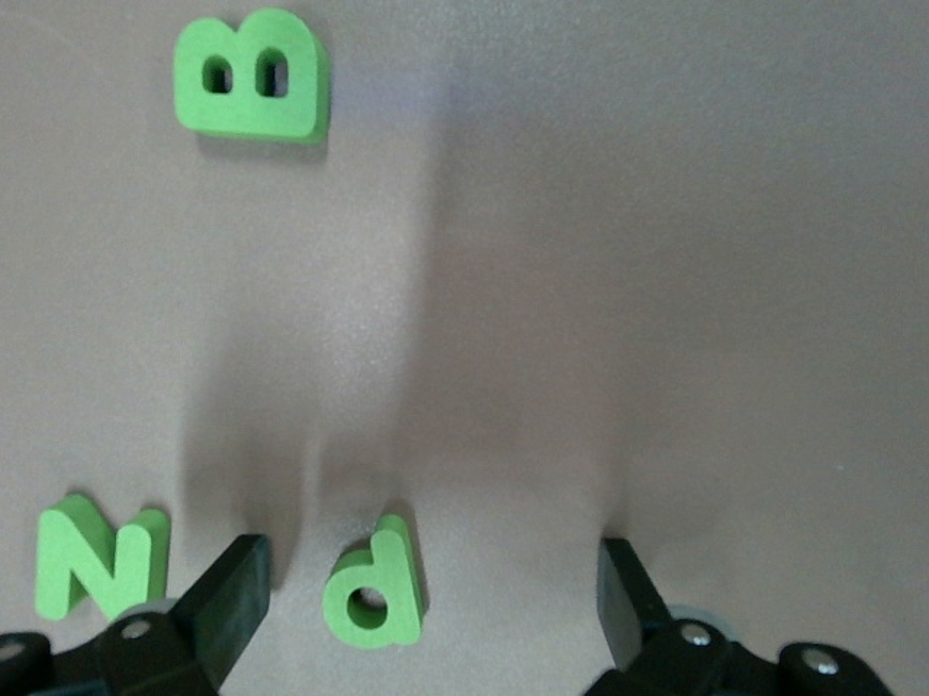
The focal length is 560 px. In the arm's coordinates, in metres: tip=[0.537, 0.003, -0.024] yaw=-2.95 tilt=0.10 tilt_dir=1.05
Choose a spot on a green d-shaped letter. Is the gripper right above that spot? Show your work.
Green d-shaped letter: at (375, 587)
Going straight down, the gripper lands at: (433, 566)
Offset right in the picture ~ -0.011 m
Offset up in the picture ~ 0.007 m, after correcting for the viewing angle (in raw pixels, the point is below the landing spot)
Picture right, in the arm's axes = (cos(yaw), sin(yaw)) = (cos(-2.95), sin(-2.95)) = (-0.982, -0.190)
Picture up, in the arm's axes = (-sin(yaw), cos(yaw)) = (0.190, -0.982)
Move = offset right * picture right + offset up * picture up = -0.011 * (-0.982, -0.190) + 0.007 * (0.190, -0.982) = (0.012, -0.005) m
Goal = tip + move = (0.537, 0.003) + (0.012, -0.005) = (0.549, -0.002) m
Length of the move = sqrt(0.012**2 + (-0.005)**2) = 0.013 m
Lined up (within 0.02 m)? 0.013 < 0.02, so yes
